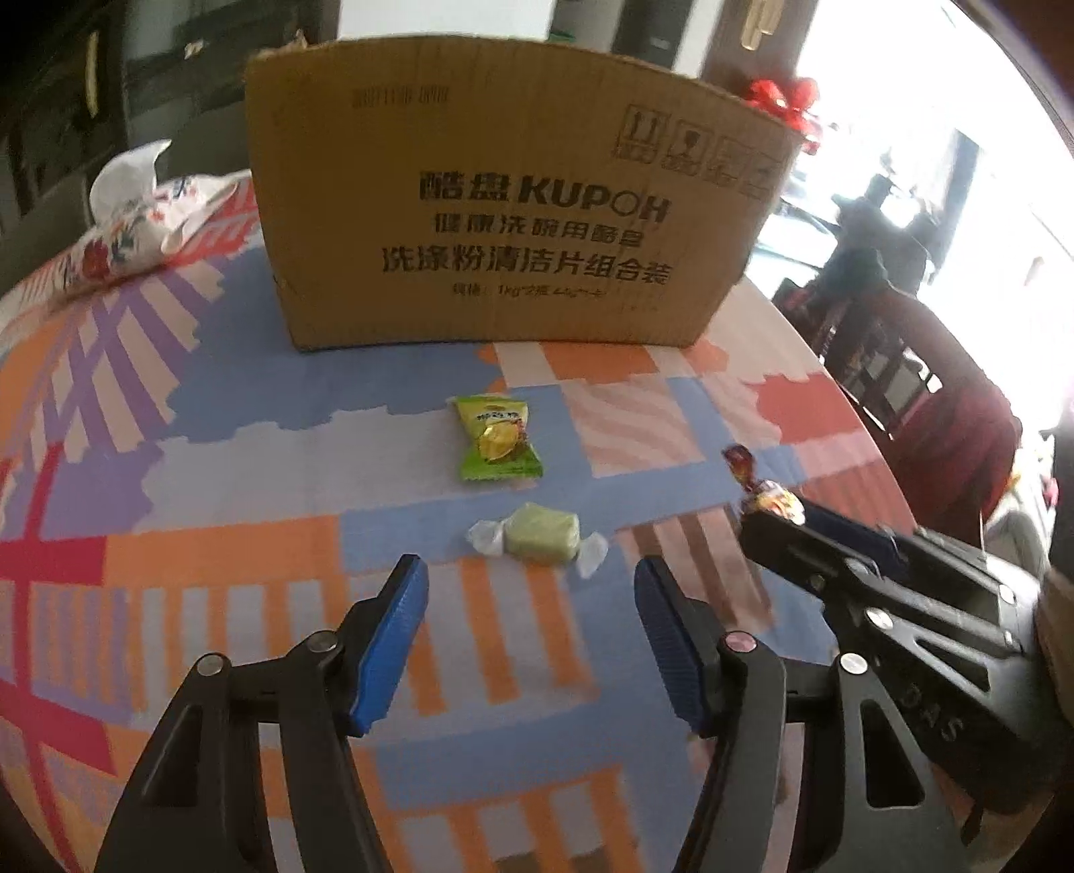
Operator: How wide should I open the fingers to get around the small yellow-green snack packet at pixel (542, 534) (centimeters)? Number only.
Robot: 2.0
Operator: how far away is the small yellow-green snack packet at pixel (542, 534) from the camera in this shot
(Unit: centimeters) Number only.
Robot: 14.5
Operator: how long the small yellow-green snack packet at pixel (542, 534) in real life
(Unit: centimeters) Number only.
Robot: 2.8
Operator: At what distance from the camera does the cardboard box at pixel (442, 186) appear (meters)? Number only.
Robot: 0.128
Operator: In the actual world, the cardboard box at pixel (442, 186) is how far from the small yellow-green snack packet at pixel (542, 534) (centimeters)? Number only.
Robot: 13.5
